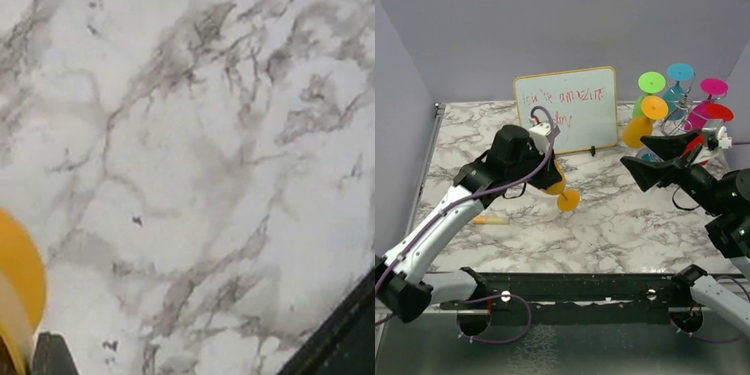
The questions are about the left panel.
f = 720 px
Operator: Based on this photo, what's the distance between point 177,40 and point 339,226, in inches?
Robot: roughly 6.8 inches
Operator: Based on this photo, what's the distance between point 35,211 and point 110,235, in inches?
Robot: roughly 1.9 inches
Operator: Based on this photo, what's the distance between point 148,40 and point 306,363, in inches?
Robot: roughly 9.4 inches
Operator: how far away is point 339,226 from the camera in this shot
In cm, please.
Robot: roughly 52.5 centimetres
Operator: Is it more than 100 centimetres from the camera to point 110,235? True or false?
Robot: false
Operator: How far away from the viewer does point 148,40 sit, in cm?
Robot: roughly 47.4 centimetres
